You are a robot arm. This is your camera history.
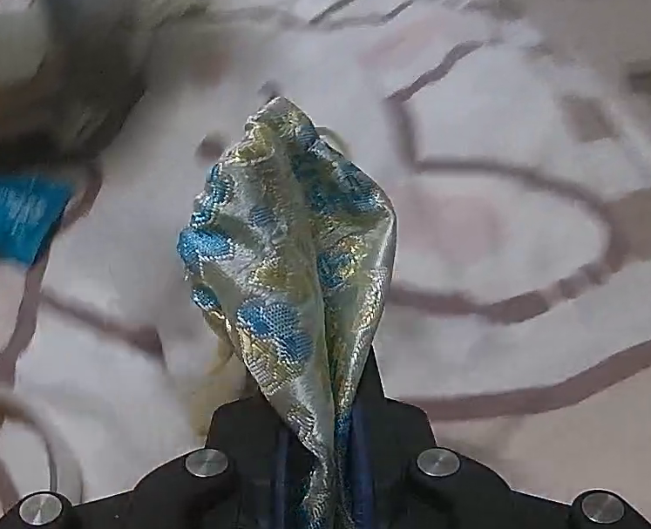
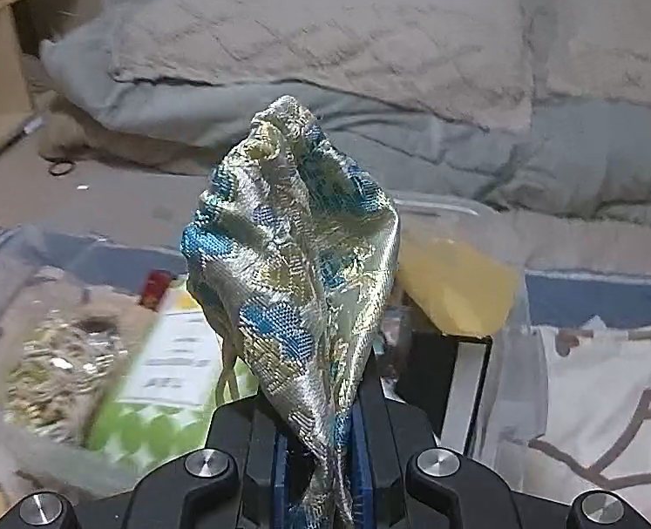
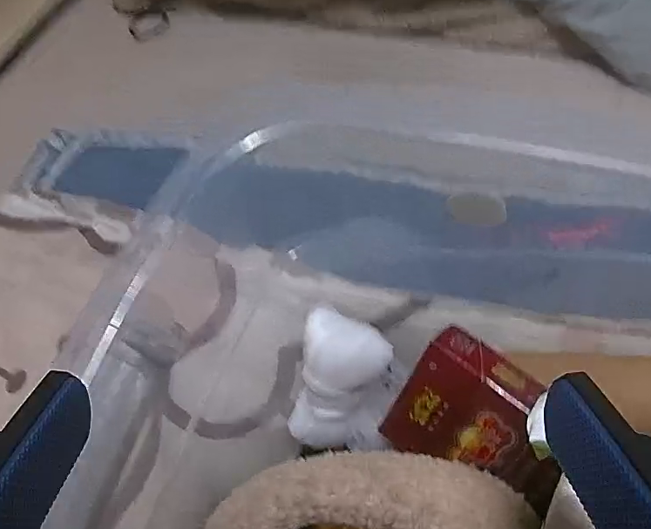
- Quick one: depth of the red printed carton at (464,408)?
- Roughly 0.199 m
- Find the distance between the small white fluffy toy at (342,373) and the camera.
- Roughly 0.222 m
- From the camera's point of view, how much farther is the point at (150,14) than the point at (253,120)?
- Roughly 0.123 m
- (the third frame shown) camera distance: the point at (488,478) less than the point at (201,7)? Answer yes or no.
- Yes
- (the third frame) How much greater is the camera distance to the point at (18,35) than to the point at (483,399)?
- Roughly 0.393 m
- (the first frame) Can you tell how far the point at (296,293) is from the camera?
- Roughly 0.093 m
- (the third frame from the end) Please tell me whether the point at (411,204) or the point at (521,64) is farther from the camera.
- The point at (521,64)
